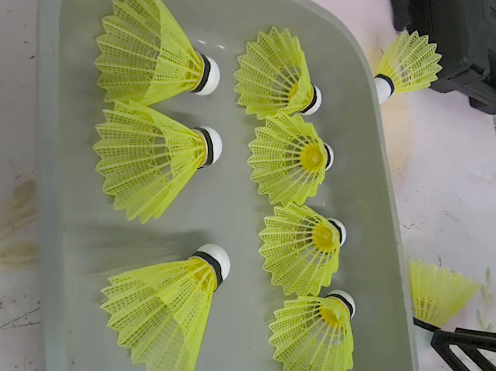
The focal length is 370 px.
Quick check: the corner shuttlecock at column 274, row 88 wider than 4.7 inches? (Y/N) N
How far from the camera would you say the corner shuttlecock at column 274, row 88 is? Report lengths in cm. 28.7 centimeters
